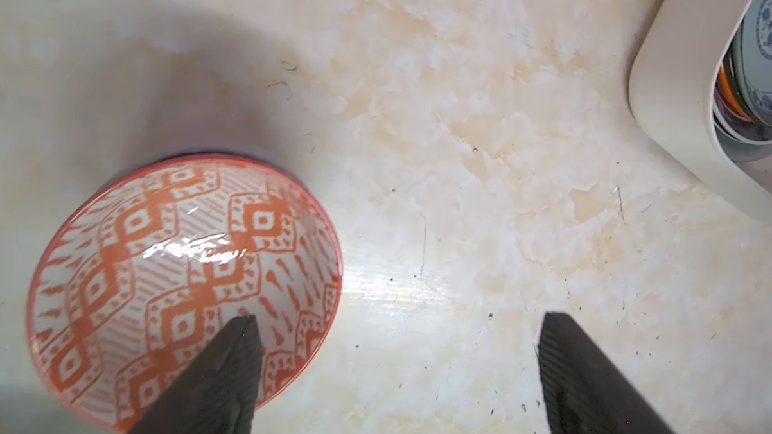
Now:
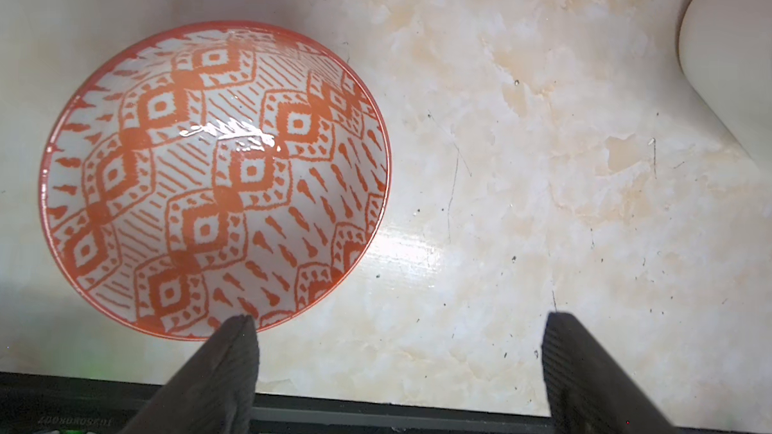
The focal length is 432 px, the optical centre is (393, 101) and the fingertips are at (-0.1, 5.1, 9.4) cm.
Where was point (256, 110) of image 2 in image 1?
[224, 212]
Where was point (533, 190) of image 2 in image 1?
[502, 249]
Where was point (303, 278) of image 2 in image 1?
[268, 370]
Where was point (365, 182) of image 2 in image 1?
[321, 274]
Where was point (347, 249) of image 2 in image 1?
[309, 337]
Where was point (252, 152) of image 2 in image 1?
[223, 249]
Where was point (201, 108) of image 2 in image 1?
[174, 217]
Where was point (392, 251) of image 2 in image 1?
[369, 321]
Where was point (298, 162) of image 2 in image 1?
[265, 255]
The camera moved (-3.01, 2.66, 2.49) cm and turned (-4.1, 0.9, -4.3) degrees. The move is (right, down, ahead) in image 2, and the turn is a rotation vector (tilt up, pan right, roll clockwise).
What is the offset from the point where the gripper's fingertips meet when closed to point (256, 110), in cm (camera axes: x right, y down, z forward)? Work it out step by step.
Match in image 1: (224, 212)
Lens distortion: small, but non-square pixels can throw off triangulation
Depth ≈ 18.2 cm
Right of the camera = (x - centre x) × depth / focal length = (256 - 393) × 18.2 / 432 = -5.8 cm
Down from the camera = (y - centre y) × depth / focal length = (110 - 101) × 18.2 / 432 = 0.4 cm
From the fingertips = (right, down, depth) - fingertips = (-5.8, 0.4, 18.2) - (-0.1, 5.1, 9.4) = (-5.7, -4.7, 8.8) cm
Between the fingers? no
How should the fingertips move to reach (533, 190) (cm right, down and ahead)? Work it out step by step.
Match in image 1: (502, 249)
Lens distortion: small
With the camera's turn undone = (502, 249) rotated by (4.1, -0.9, 4.3) degrees = (483, 222)
Disparity in x = 483 - 533 = -50 px
Pixels from centre = 483 - 393 = 90 px
Depth = (focal length × move right - pixels from centre × move ahead) / disparity = (432 × (-3.01) - 90 × 2.49) / (-50) = (-1300.32 - 224.1) / (-50) = -1524.42 / (-50) = 30.5 cm
Right of the camera ≈ 9.9 cm
Down from the camera ≈ 5.9 cm
From the fingertips = (right, down, depth) - fingertips = (9.9, 5.9, 30.5) - (-0.1, 5.1, 9.4) = (10.0, 0.8, 21.1) cm
Between the fingers? no
